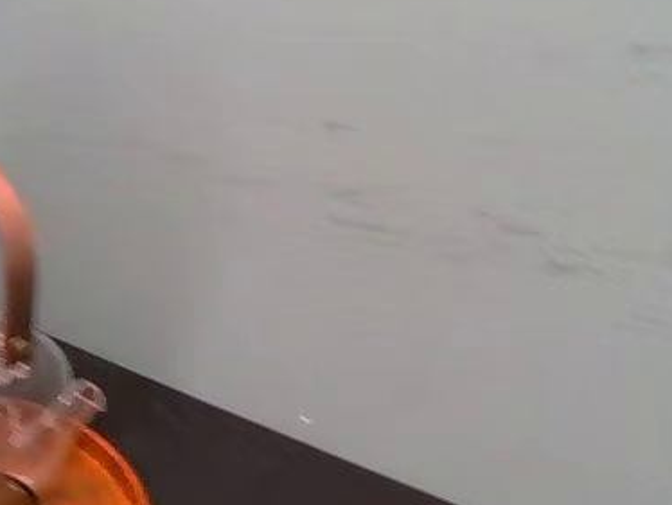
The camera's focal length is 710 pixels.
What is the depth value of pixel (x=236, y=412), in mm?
approximately 539 mm
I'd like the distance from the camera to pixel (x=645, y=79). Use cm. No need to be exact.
approximately 40 cm
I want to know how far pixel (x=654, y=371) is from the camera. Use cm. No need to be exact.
approximately 41 cm
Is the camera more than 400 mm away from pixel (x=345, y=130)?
yes
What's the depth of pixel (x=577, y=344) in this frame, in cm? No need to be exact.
approximately 43 cm
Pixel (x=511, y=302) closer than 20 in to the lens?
yes
